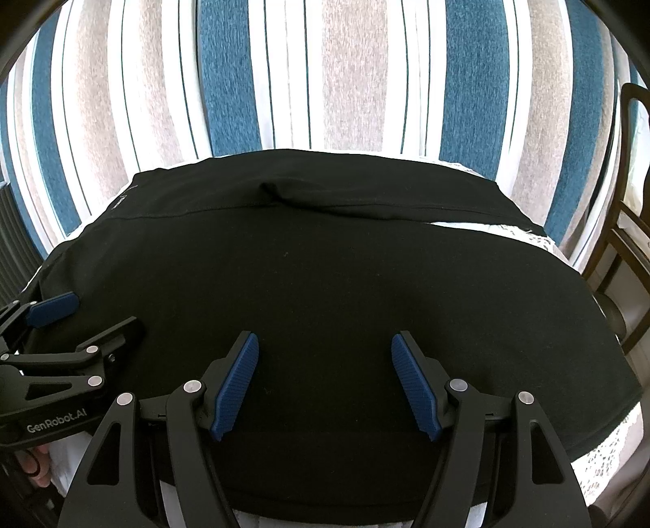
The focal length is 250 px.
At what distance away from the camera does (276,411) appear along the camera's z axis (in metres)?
0.10

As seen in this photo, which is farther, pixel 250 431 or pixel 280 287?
pixel 280 287

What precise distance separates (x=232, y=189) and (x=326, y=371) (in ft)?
0.62

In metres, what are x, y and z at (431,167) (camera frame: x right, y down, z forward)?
(0.137, -0.133, 0.284)

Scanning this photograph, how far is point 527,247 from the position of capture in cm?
16.9

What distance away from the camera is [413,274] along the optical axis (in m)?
0.15

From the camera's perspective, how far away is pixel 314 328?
127 millimetres

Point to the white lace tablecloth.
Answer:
(601, 455)

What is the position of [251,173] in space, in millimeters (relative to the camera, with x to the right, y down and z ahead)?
(-83, -111, 260)

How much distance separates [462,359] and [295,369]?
84 millimetres

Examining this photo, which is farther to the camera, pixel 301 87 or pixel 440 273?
pixel 301 87

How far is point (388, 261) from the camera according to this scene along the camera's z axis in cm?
15.9

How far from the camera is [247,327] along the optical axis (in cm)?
12.7

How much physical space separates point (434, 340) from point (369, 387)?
42mm

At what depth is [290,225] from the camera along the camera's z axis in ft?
0.63

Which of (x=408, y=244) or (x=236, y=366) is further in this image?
(x=408, y=244)

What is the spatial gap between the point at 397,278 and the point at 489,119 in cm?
46.1

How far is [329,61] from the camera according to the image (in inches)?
13.63
